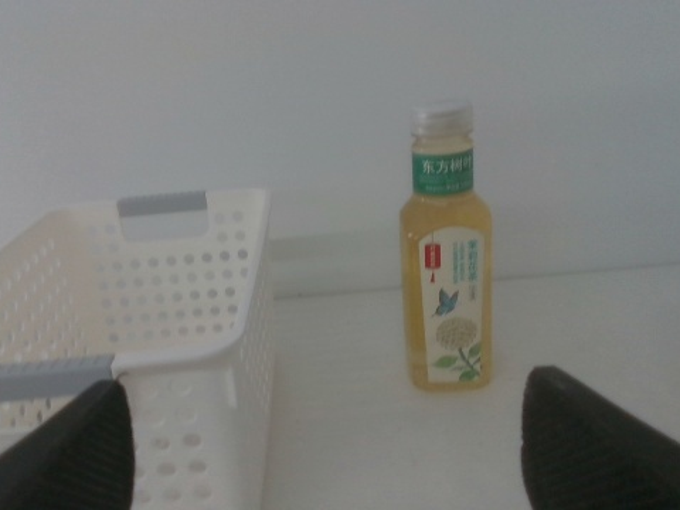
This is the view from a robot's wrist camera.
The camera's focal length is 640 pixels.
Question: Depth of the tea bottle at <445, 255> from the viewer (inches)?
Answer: It's roughly 16.2 in from the lens.

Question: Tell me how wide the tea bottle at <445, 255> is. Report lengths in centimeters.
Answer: My estimate is 5.7 cm.

